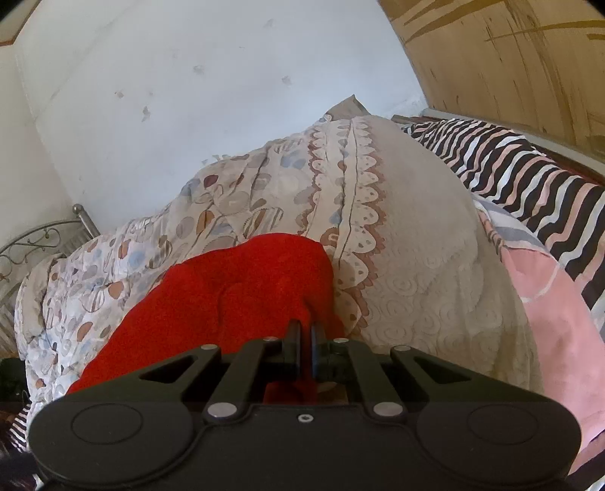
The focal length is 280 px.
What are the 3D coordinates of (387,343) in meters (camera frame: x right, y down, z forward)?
(0.053, 0.054, 0.172)

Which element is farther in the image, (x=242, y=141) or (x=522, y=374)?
(x=242, y=141)

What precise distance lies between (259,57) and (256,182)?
99.5cm

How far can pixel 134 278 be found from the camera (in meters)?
0.595

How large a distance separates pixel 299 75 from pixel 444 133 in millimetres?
970

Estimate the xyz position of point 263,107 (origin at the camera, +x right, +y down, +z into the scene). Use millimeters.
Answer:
(-210, -767, 1261)

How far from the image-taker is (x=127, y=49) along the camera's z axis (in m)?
1.043

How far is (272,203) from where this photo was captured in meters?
0.509

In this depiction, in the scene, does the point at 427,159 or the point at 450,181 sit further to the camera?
the point at 427,159

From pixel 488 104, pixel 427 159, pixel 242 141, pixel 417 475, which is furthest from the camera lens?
pixel 242 141

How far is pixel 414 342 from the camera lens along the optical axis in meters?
0.163

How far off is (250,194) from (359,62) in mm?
1051

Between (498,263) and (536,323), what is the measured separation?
6.5 centimetres

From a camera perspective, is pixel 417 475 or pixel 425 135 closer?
pixel 417 475

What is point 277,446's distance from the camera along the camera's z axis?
0.148ft

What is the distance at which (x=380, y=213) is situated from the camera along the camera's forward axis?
1.060ft

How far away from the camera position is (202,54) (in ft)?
3.623

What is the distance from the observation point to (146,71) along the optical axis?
1.134 m

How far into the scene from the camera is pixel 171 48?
3.515 feet

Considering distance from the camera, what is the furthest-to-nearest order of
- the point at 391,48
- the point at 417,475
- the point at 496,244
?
the point at 391,48
the point at 496,244
the point at 417,475

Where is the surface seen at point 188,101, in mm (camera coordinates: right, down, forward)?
(-627, -849, 1242)

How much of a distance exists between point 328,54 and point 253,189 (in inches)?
39.82

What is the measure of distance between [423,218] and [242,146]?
1.301m
